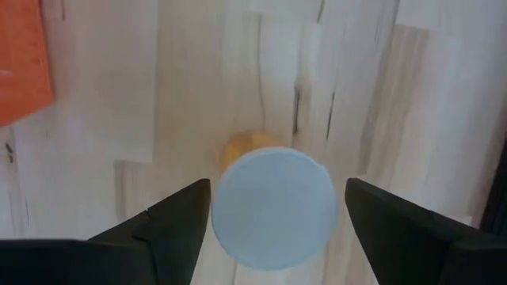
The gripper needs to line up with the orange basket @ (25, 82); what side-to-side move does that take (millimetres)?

105 mm to the left.

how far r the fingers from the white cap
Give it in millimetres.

22 mm.

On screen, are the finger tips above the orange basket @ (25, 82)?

No.

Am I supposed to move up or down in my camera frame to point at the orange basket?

Up.

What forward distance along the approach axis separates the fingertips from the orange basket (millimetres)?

12 mm.

